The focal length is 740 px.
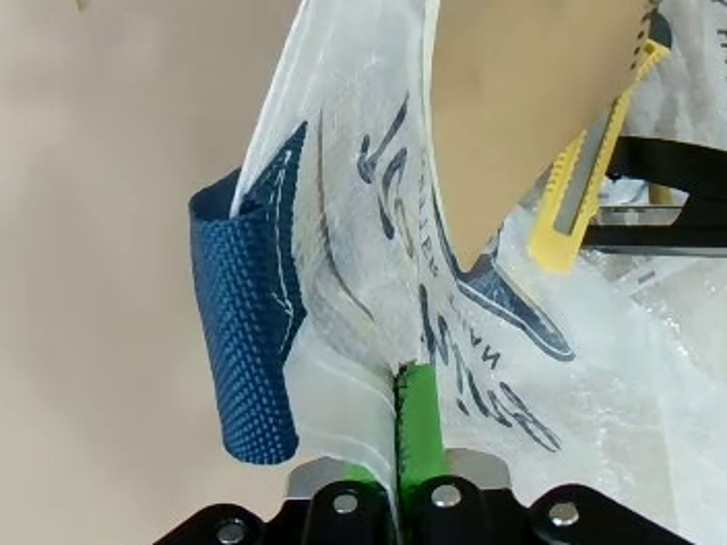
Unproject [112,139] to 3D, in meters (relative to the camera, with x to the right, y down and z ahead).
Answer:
(-0.074, -0.038, 0.208)

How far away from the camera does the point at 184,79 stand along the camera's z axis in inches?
8.17

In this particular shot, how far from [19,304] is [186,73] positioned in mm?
87

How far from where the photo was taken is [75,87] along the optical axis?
20.1cm

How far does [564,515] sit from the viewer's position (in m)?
0.104

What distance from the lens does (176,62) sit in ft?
0.675

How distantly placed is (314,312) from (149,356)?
112mm

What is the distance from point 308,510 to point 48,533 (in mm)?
170

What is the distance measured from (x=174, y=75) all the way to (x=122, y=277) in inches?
2.45

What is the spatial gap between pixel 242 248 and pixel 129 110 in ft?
0.355

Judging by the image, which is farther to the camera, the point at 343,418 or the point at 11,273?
the point at 11,273

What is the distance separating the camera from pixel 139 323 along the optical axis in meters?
0.224

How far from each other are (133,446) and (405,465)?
13.7 cm

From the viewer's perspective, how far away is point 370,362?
139mm

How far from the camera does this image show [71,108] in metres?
0.202

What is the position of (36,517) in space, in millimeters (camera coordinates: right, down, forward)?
(-114, 84, 232)

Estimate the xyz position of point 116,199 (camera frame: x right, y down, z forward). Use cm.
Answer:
(-7.4, -2.1, 21.3)

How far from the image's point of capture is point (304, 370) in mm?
133

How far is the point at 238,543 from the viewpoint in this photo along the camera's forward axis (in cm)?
10.4

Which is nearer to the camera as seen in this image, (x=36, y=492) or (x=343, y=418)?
(x=343, y=418)
